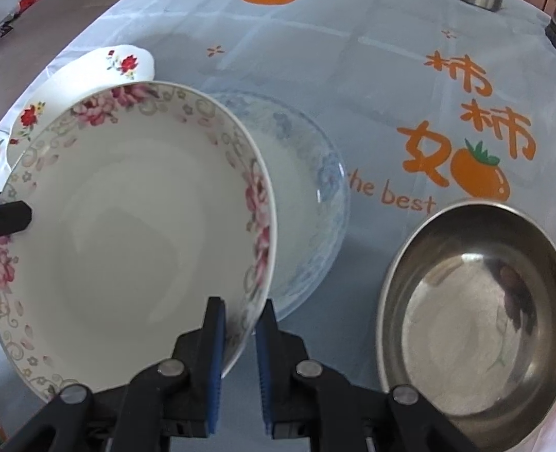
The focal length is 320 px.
The depth of point [274, 232] is 12 cm.
The distance from the camera to point [131, 355] is 13 cm.
In this image, the depth of point [236, 122] is roughly 13 cm.
Measured from the camera, point [462, 132] is 23 cm away.
The camera depth at point [87, 263] is 15 cm.
The distance from the camera to point [17, 413] is 15 cm.
Going straight from point [87, 263] to point [269, 108] covers 16 cm.
Point [274, 232] lies at a distance from point [17, 413] of about 25 cm.
